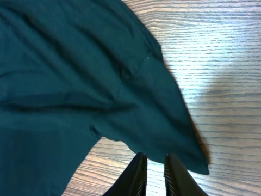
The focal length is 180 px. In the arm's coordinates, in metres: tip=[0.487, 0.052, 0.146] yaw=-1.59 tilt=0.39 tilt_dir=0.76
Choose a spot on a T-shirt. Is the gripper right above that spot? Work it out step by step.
T-shirt: pixel (48, 82)
Spot straight below the gripper: (186, 107)
Offset right in the picture ≈ -0.230 m
Offset up in the picture ≈ 0.029 m
Picture right, in the arm's axes = (cos(yaw), sin(yaw)) = (cos(-1.59), sin(-1.59)) = (-0.019, -1.000)
Picture up, in the arm's axes = (-sin(yaw), cos(yaw)) = (1.000, -0.019)
Move = offset right * picture right + offset up * picture up = -0.230 * (-0.019, -1.000) + 0.029 * (1.000, -0.019) = (0.033, 0.229) m
Goal = tip + move = (0.487, 0.052) + (0.033, 0.229) = (0.520, 0.281) m
Distance to move = sqrt(0.033^2 + 0.229^2) = 0.231 m
Lined up (within 0.02 m)? 0.231 >= 0.02, so no
